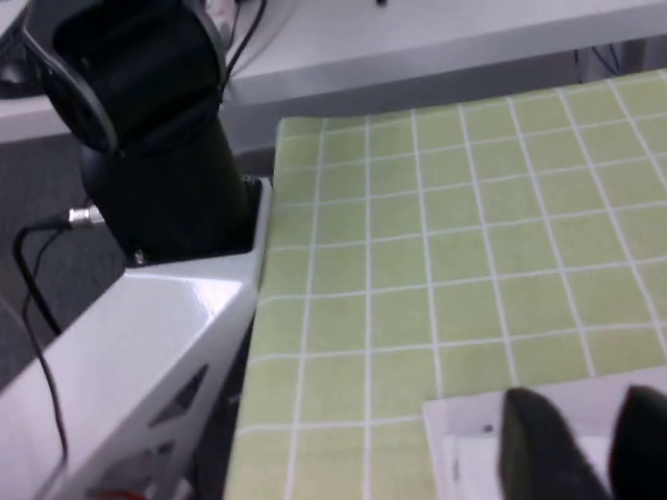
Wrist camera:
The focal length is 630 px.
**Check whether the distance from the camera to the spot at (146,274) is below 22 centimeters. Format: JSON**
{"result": false}

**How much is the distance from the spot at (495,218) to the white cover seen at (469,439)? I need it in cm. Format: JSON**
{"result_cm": 17.6}

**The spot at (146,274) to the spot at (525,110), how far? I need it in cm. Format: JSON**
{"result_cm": 32.9}

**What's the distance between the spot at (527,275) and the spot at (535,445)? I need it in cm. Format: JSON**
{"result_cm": 32.0}

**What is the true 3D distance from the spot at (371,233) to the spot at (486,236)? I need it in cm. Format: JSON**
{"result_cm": 8.0}

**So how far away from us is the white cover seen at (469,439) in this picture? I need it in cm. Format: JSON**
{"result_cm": 31.6}

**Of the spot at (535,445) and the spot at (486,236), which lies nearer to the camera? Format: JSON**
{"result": "spot at (535,445)"}

